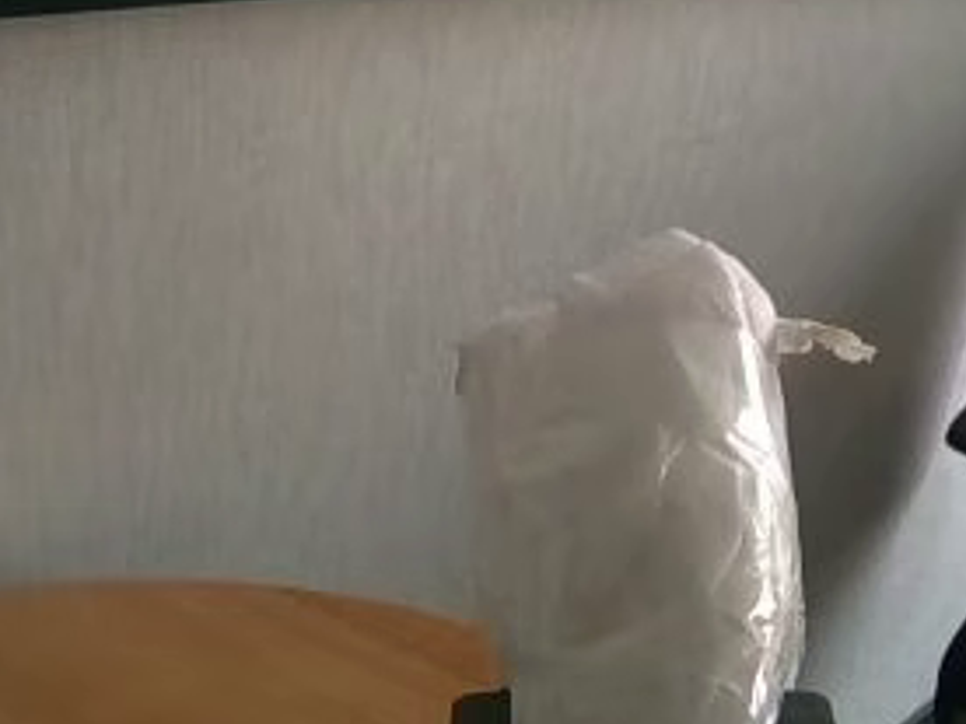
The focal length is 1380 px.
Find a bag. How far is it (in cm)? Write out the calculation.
Position in the image: (635, 599)
Endpoints: (481, 606), (803, 606)
Apparent size = 803 - 481 = 322 px
Real size ≈ 4.1 cm
Depth = focal length × real size / apparent size = 1380 × 4.1 / 322 = 17.6 cm
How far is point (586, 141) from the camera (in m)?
0.784
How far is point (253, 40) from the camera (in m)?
0.589
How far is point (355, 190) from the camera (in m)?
0.669
